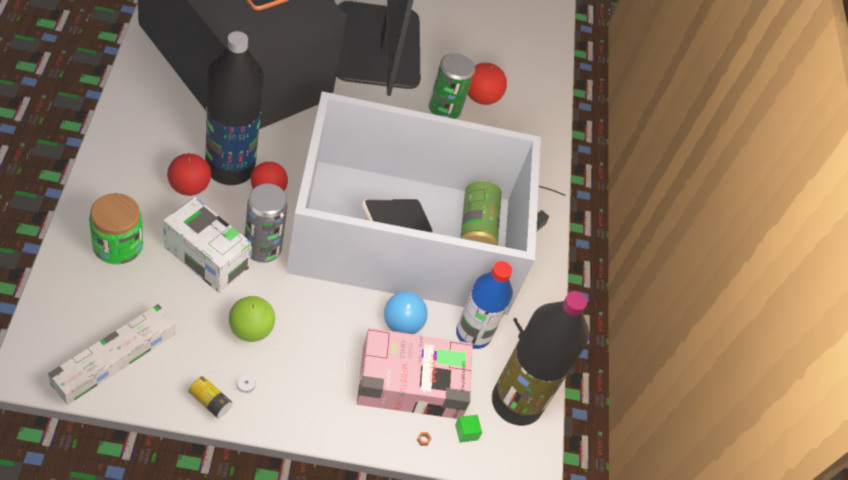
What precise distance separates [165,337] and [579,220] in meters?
1.383

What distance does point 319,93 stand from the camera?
1.936m

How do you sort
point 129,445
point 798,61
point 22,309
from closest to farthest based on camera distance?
1. point 22,309
2. point 798,61
3. point 129,445

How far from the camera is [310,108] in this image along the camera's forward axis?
6.408 ft

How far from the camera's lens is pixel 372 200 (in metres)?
1.751

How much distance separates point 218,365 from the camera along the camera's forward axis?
5.305 ft

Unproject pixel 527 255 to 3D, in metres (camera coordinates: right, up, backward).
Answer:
(0.162, -0.024, -1.637)

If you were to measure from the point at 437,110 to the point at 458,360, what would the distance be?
55.9cm

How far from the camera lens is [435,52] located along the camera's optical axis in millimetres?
2101

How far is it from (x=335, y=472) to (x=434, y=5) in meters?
1.002

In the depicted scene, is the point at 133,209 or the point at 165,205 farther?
the point at 165,205

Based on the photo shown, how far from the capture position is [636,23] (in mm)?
2853

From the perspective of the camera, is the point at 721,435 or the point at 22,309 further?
the point at 721,435

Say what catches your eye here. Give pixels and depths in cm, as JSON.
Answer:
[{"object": "box", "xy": [415, 374], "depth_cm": 160.0}]

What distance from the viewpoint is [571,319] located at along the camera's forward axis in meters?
1.442

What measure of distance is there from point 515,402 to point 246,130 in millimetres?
618

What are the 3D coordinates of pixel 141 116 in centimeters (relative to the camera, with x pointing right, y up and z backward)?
(-50.6, 22.1, -186.7)

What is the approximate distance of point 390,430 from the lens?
1609 millimetres
